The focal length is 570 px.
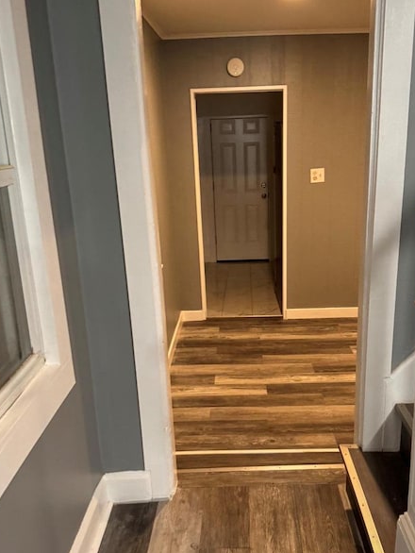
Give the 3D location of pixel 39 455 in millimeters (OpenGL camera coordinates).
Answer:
(-493, -524, -1655)

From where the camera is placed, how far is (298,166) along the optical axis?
474 cm

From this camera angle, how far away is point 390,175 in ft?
6.85

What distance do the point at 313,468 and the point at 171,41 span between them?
3543mm

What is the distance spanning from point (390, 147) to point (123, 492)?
175cm

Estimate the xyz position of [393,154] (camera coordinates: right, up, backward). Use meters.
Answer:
(0.67, 0.43, -2.07)

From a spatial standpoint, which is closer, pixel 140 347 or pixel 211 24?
pixel 140 347

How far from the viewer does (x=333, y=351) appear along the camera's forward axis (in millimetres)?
4164

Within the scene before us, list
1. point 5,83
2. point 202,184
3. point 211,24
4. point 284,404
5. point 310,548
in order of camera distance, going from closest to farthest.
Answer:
point 5,83 < point 310,548 < point 284,404 < point 211,24 < point 202,184

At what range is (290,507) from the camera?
2316mm

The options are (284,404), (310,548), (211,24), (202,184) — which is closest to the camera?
(310,548)

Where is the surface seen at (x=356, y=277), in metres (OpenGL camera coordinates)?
(1.30, -0.01, -4.98)

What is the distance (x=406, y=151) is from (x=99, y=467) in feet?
5.66

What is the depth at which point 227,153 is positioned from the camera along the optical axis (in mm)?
7237

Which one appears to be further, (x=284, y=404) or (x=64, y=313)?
(x=284, y=404)

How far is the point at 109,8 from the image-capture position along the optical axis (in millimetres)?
2046

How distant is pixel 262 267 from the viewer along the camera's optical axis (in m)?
7.32

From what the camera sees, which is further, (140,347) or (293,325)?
(293,325)

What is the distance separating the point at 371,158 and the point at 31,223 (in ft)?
3.95

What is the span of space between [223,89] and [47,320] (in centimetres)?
338

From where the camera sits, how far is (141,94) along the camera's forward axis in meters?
2.12

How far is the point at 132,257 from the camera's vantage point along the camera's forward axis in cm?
221

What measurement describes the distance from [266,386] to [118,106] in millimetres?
2102
